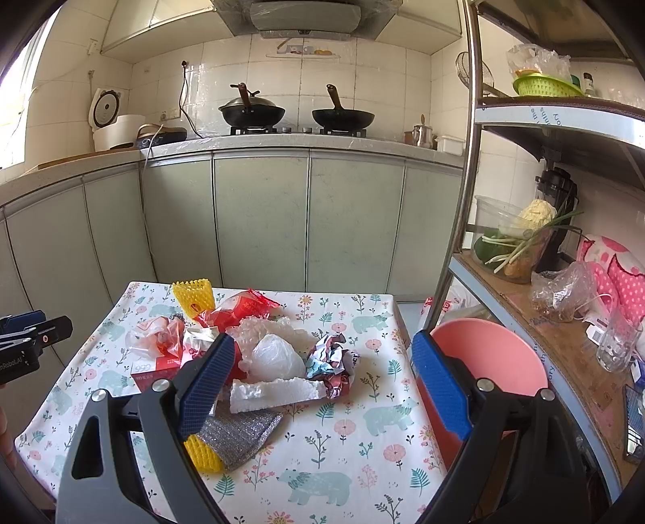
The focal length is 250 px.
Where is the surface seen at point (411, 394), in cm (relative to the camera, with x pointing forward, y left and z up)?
(25.0, -10.3, -15.0)

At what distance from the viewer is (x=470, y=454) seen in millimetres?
42

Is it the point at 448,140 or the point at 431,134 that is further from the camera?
the point at 431,134

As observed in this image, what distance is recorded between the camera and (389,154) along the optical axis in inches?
35.75

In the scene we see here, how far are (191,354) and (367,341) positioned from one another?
23.9cm

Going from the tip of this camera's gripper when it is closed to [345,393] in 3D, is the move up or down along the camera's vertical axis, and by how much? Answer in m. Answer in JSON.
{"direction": "down", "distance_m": 0.104}

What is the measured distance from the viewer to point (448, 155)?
90.5cm

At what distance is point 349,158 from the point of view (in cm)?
90.9

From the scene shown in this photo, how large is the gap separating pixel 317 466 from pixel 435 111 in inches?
67.93

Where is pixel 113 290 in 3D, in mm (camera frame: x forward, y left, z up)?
(712, 825, -96)

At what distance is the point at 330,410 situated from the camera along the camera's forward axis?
0.795ft

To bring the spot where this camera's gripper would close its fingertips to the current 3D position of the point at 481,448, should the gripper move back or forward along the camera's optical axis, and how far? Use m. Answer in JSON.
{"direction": "back", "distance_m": 0.087}

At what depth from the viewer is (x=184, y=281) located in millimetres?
1089

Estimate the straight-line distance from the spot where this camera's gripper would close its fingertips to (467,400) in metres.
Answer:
0.081

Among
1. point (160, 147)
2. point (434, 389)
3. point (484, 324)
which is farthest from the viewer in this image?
point (160, 147)

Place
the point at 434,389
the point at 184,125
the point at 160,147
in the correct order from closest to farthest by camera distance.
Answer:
1. the point at 434,389
2. the point at 160,147
3. the point at 184,125

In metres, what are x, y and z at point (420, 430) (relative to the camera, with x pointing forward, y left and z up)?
(0.205, -0.102, -0.172)

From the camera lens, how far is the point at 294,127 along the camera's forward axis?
4.324 feet

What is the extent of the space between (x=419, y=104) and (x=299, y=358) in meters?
1.664

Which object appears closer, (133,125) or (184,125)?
(133,125)

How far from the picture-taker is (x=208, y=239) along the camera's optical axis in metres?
1.010

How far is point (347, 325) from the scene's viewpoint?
0.379 metres

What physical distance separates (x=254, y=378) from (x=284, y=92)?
4.981 ft

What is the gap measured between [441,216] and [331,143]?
587mm

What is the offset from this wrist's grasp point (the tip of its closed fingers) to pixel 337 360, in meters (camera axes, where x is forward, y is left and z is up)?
(0.121, -0.014, -0.064)

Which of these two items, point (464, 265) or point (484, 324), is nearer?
point (484, 324)

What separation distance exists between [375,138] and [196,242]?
3.883 feet
